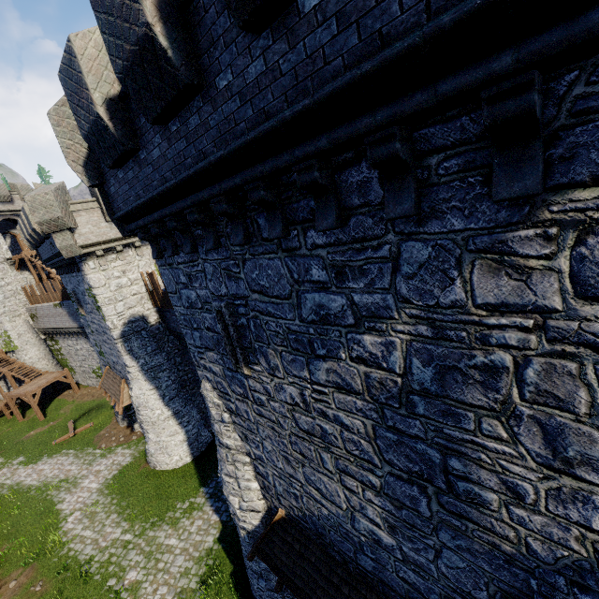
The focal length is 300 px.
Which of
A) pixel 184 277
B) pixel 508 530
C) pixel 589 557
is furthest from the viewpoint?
pixel 184 277

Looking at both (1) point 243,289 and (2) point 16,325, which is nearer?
(1) point 243,289

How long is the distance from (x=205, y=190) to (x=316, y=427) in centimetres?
490

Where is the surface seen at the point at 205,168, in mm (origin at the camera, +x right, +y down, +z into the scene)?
(-1419, -1984, 4520)

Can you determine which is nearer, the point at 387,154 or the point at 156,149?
the point at 387,154

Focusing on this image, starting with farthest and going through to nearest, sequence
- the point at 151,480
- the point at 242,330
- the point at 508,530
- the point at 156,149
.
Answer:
the point at 151,480 > the point at 242,330 > the point at 156,149 > the point at 508,530

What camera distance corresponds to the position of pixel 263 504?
9797 millimetres

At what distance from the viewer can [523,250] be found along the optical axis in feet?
8.77

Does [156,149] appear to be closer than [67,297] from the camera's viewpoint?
Yes

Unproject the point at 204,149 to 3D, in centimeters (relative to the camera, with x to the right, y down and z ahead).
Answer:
(-141, -223, 444)

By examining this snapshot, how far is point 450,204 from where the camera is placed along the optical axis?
2934 millimetres

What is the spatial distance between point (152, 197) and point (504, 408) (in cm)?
680

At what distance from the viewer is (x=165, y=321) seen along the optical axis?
18625 mm

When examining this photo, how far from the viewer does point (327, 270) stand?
4.33m

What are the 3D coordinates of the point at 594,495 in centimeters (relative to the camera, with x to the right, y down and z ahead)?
(297, 197, 301)

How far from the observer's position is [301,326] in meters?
5.19

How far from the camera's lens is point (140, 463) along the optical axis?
66.2 ft

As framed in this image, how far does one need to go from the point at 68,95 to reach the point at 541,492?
9.83 meters

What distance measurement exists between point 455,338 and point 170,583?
16.5 meters

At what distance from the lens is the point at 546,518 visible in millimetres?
3443

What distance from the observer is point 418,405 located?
409 centimetres

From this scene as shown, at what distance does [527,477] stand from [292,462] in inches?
206

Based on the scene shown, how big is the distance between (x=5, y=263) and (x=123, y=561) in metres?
33.7
